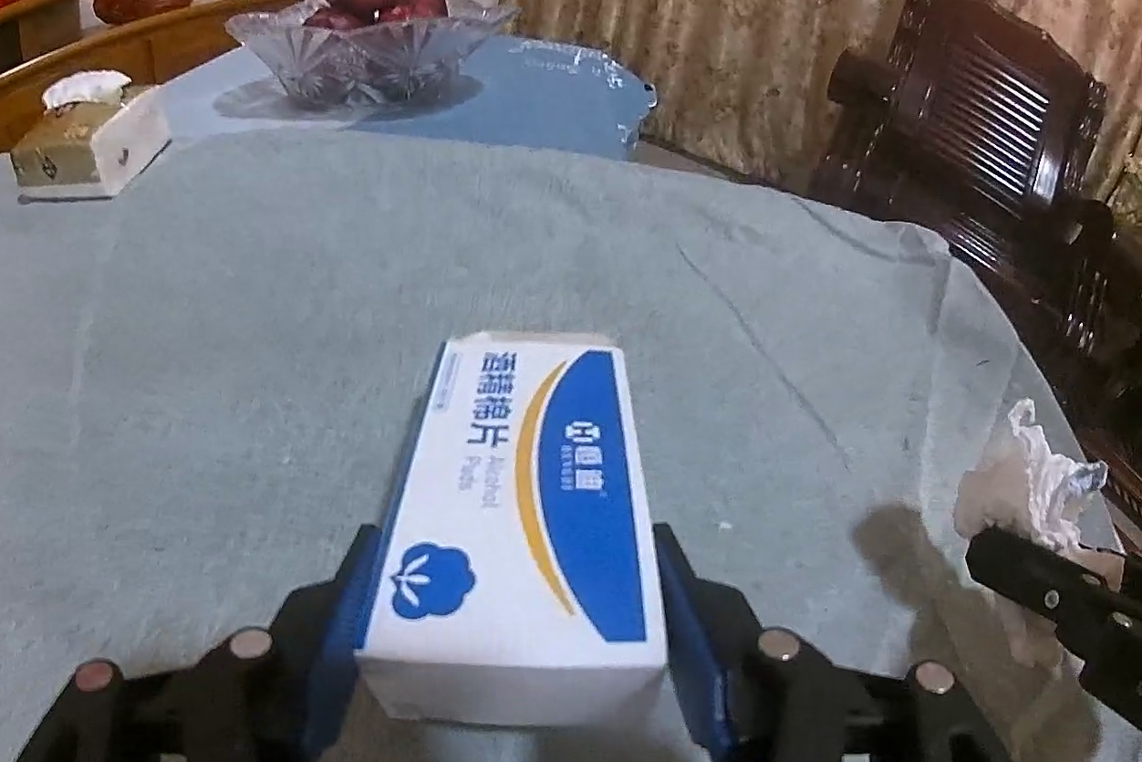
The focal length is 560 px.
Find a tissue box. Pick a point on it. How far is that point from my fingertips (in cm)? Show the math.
Where the fingertips would meet: pixel (515, 547), depth ≈ 13.1 cm
Tissue box: pixel (515, 607), depth ≈ 9.4 cm
Ahead = object depth - fingertip depth = 9.4 - 13.1 = -3.7 cm
Right of the fingertips ≈ 0.0 cm
Down from the fingertips ≈ 0.1 cm
Straight-line distance = √(ahead² + right² + down²) = √((-3.7)² + 0.0² + 0.1²) = 3.7 cm
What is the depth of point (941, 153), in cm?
115.4
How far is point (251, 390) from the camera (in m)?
0.190
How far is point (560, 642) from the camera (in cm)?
8.7
